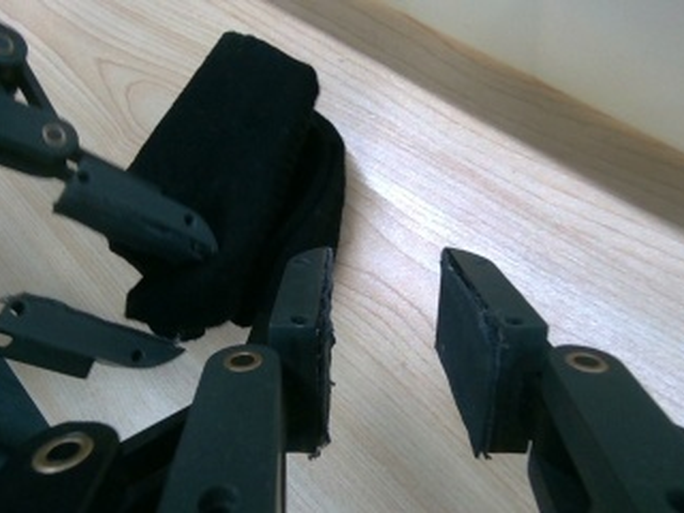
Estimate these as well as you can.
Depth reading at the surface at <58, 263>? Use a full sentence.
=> Relative to the camera, the surface at <58, 263> sits at a depth of 0.206 m.
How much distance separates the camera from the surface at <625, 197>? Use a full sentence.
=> The distance between the lens and the surface at <625, 197> is 0.147 m.
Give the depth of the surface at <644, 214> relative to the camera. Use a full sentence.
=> The range from the camera to the surface at <644, 214> is 0.144 m.
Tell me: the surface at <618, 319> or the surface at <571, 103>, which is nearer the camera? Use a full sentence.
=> Depth-wise, of the surface at <618, 319> and the surface at <571, 103>, the nearer is the surface at <618, 319>.
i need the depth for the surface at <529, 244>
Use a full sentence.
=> The camera is separated from the surface at <529, 244> by 0.151 m.
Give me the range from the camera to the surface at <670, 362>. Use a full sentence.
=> From the viewpoint of this photo, the surface at <670, 362> is 0.131 m away.
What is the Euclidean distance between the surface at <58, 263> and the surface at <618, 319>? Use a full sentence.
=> From the surface at <58, 263> to the surface at <618, 319> it is 0.220 m.
